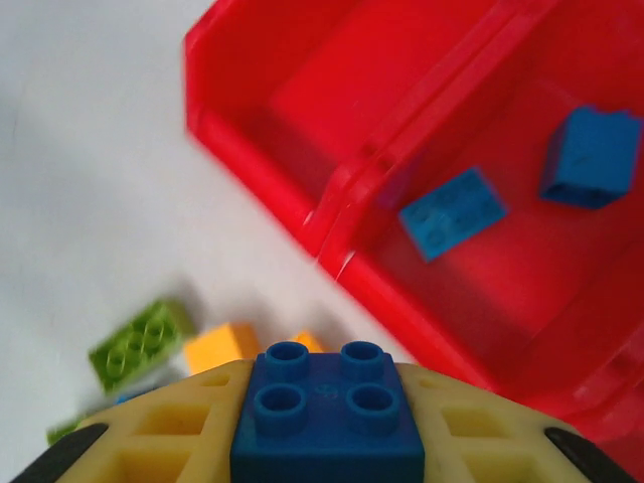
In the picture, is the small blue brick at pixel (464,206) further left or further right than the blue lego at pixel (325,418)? right
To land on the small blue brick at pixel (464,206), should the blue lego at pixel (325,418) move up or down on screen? up
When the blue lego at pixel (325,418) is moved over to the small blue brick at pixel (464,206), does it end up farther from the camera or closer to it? farther
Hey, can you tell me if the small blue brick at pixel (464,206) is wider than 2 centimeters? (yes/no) yes
